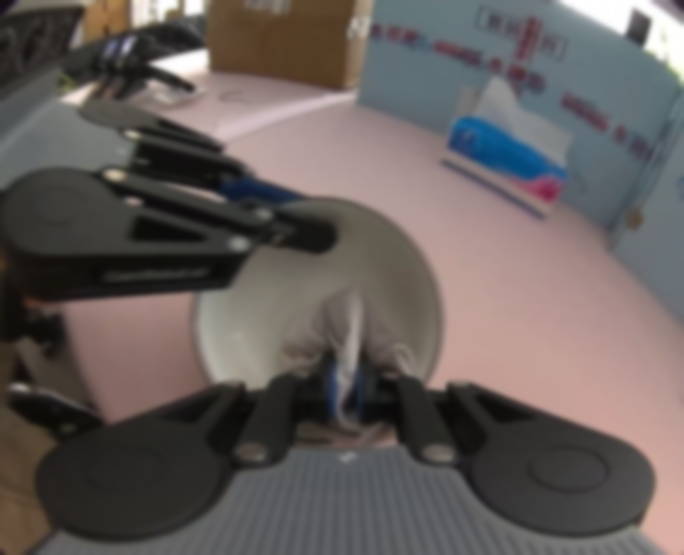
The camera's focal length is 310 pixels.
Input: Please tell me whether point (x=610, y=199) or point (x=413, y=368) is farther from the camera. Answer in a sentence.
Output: Point (x=610, y=199) is more distant.
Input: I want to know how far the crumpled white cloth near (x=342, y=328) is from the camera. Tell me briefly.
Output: 13 centimetres.
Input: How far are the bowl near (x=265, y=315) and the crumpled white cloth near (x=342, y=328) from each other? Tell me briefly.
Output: Somewhere around 4 centimetres.
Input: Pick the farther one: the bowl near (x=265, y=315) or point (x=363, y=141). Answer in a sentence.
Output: The farther one is point (x=363, y=141).
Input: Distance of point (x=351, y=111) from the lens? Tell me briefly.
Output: About 47 centimetres.
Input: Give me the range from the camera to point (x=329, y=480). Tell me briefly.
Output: Roughly 5 centimetres.
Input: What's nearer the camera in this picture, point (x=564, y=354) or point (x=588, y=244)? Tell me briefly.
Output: Point (x=564, y=354), I think.
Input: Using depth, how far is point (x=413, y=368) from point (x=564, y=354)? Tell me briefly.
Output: Roughly 17 centimetres.
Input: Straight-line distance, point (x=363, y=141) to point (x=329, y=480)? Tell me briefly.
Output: 41 centimetres
